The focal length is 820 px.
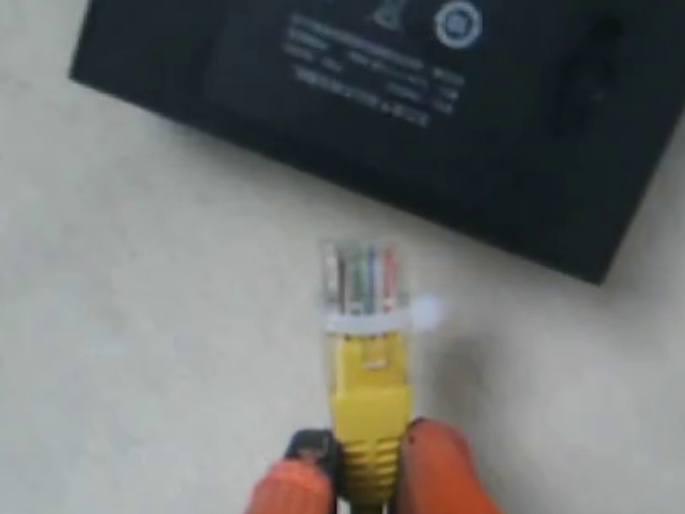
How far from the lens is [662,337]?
135mm

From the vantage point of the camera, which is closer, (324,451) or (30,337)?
(324,451)

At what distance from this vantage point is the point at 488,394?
0.14 metres

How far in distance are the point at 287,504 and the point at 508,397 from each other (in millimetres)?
60

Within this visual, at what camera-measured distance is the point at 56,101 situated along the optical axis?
5.76 inches

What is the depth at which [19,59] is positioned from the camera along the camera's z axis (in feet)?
0.48

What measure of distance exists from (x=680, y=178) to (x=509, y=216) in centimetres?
3.6

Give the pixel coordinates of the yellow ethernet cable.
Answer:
[369,406]

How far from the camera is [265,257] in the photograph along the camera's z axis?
0.475 feet

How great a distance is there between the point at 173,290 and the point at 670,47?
9.1 centimetres

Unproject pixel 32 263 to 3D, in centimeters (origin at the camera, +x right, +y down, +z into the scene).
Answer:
(-5.6, 0.1, 15.3)

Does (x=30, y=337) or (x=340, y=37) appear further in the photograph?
(x=30, y=337)

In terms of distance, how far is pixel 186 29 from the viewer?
0.377 ft

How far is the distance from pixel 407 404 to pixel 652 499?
5.8 cm

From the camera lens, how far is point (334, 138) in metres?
0.11

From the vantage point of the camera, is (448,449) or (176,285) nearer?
(448,449)

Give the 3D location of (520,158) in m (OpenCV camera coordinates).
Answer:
(0.024, -0.013, 0.111)

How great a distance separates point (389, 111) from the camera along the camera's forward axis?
11.2cm

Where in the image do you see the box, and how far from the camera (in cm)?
[411, 44], 11.0 cm
